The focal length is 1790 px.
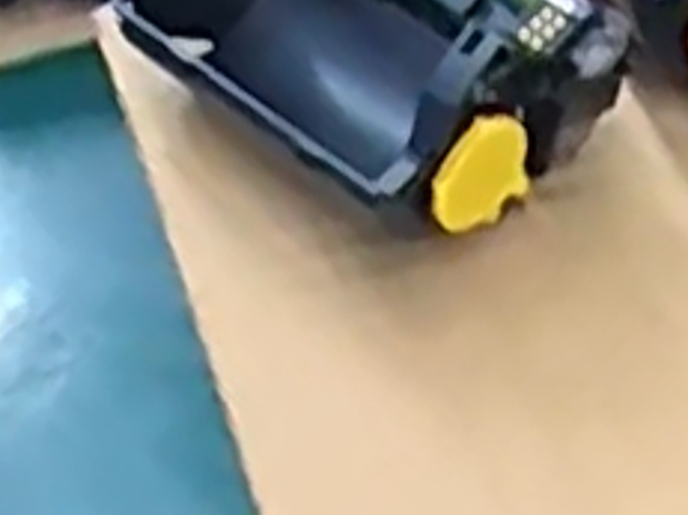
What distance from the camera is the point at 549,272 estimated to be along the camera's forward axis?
0.297 m

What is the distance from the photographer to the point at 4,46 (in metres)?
0.387

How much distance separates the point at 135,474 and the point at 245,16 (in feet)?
0.290

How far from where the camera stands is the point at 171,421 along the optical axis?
0.346 meters

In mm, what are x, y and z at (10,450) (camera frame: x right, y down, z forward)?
(-63, 36, 339)

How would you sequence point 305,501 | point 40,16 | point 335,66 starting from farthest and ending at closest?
point 40,16 > point 335,66 > point 305,501

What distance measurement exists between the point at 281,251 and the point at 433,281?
25 mm

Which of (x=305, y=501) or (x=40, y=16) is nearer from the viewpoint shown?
(x=305, y=501)

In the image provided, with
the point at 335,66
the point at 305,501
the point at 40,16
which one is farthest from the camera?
the point at 40,16

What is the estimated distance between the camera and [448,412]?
0.276 metres

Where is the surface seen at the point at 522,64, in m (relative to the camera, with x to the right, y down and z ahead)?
(0.027, -0.029, 0.267)

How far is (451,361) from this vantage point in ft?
0.924

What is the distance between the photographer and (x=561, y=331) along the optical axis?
289 millimetres

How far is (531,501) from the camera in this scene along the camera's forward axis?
10.52 inches

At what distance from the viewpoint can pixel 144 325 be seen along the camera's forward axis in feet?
1.177

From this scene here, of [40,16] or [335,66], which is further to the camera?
[40,16]

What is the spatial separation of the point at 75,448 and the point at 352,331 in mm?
81

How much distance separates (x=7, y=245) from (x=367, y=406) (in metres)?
0.121

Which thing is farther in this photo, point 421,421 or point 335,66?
point 335,66

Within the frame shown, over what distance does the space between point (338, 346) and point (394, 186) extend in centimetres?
2.8

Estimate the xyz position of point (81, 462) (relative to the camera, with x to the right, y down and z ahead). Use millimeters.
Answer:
(-49, 39, 338)

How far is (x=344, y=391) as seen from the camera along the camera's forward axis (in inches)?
10.80

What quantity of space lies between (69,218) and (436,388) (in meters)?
0.121
